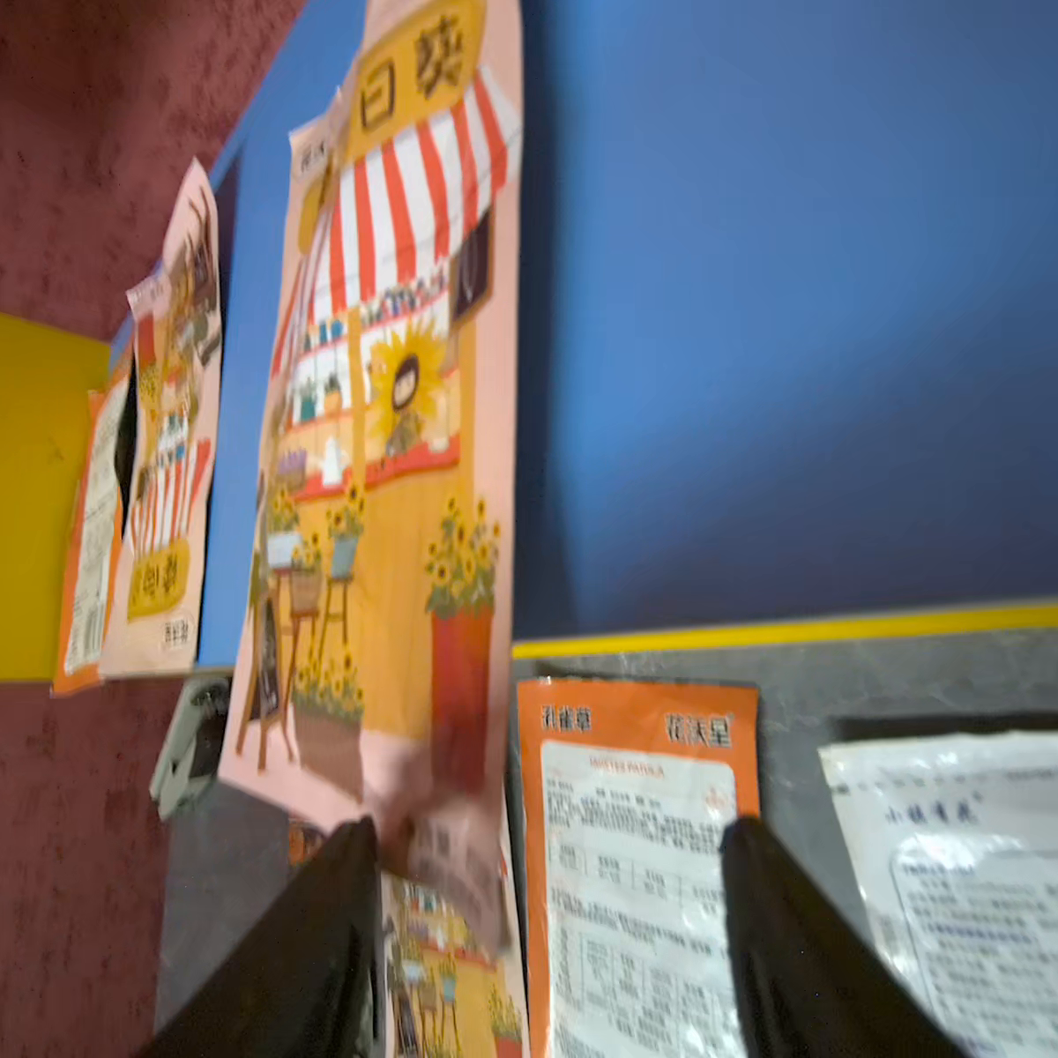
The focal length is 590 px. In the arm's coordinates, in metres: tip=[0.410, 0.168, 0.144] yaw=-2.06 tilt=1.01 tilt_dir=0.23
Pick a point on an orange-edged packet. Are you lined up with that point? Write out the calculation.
Orange-edged packet: at (635, 755)
Spot straight below the gripper: (542, 855)
Gap right in the picture ≈ -0.077 m (as if seen from straight overhead; perspective puts the point's pixel right of the landing spot)
Gap up in the picture ≈ -0.004 m
Picture right, in the arm's axes = (cos(yaw), sin(yaw)) = (cos(-2.06), sin(-2.06)) = (-0.470, -0.883)
Picture up, in the arm's axes = (-sin(yaw), cos(yaw)) = (0.883, -0.470)
Move = gap right × picture right + gap up × picture up = -0.077 × (-0.470, -0.883) + (-0.004) × (0.883, -0.470) = (0.033, 0.070) m
New position = tip + move = (0.410, 0.168) + (0.033, 0.070) = (0.443, 0.238) m
Length of the move = √(0.033² + 0.070²) = 0.077 m
Lined up (within 0.02 m)? 0.077 ≥ 0.02, so no
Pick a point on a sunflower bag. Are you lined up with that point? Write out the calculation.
Sunflower bag: at (370, 677)
Spot straight below the gripper: (542, 855)
Gap right in the picture ≈ -0.024 m
Gap up in the picture ≈ 0.026 m
Picture right, in the arm's axes = (cos(yaw), sin(yaw)) = (cos(-2.06), sin(-2.06)) = (-0.470, -0.883)
Picture up, in the arm's axes = (-sin(yaw), cos(yaw)) = (0.883, -0.470)
Move = gap right × picture right + gap up × picture up = -0.024 × (-0.470, -0.883) + 0.026 × (0.883, -0.470) = (0.034, 0.009) m
New position = tip + move = (0.410, 0.168) + (0.034, 0.009) = (0.444, 0.177) m
Length of the move = √(0.034² + 0.009²) = 0.035 m
Lined up (within 0.02 m)? 0.035 ≥ 0.02, so no
